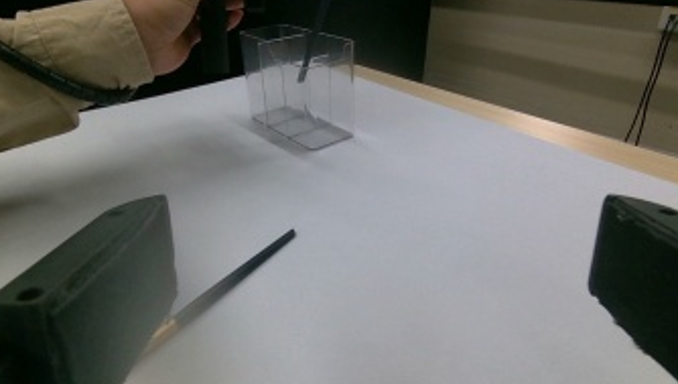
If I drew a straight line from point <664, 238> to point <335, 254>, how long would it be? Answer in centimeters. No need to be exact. Around 24 cm, point to point.
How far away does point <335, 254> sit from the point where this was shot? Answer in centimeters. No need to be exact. Approximately 31 cm.
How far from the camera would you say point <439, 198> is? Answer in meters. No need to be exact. The depth is 0.36 m.
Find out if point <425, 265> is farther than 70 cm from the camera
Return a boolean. false
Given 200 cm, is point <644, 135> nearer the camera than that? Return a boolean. true
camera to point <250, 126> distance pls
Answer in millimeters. Depth: 503 mm.
